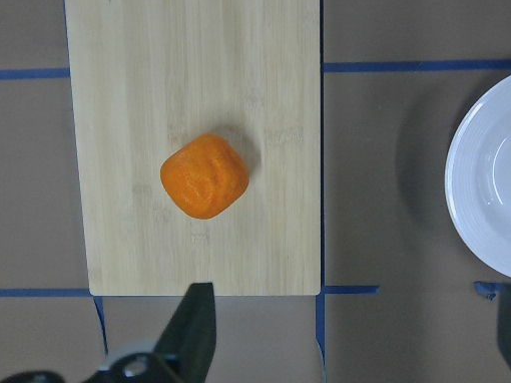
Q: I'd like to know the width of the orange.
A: 6.8 centimetres.
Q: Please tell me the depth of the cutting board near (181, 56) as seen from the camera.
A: 41.1 centimetres.
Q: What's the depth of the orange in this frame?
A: 38.0 centimetres.
